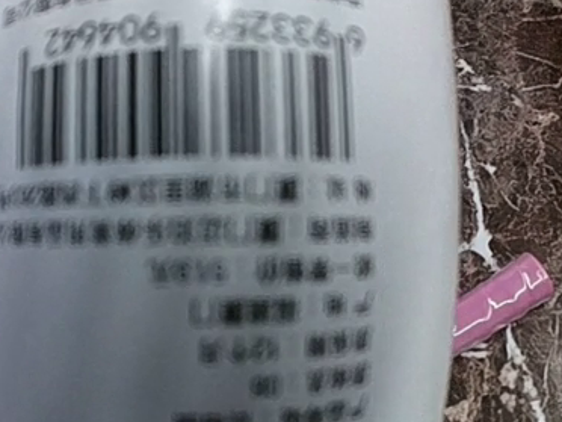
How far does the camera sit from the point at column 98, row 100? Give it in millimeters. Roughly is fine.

approximately 43 millimeters

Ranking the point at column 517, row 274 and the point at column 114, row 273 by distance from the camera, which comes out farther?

the point at column 517, row 274

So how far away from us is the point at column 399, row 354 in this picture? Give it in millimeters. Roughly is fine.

approximately 51 millimeters

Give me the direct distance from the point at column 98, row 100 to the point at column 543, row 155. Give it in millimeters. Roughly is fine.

approximately 344 millimeters

